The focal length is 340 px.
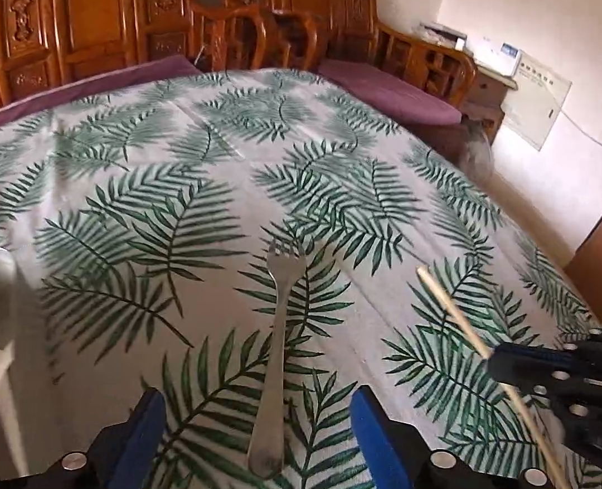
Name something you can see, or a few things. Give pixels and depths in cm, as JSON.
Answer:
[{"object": "fork", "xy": [275, 361], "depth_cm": 19.4}]

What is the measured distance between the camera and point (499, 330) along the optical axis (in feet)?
0.823

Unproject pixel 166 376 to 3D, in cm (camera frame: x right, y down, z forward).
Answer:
(-7.6, 7.4, 17.3)

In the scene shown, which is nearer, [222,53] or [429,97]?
[222,53]

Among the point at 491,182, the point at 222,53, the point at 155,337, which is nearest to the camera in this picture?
the point at 155,337

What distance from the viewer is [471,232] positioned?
1.129ft

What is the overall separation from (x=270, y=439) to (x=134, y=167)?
0.286 m

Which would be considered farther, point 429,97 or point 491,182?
point 491,182

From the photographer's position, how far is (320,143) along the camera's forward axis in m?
0.414

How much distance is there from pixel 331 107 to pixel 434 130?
667 mm

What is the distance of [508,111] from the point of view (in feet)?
4.709

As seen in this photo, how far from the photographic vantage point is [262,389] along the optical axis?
0.591ft

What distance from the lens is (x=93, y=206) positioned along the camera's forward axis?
266 mm

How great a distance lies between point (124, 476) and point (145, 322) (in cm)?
14.2

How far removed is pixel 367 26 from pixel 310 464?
1.644 meters

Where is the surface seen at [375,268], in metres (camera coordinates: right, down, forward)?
(0.060, 0.018, 0.270)

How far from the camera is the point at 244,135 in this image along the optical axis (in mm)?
397

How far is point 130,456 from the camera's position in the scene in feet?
0.234
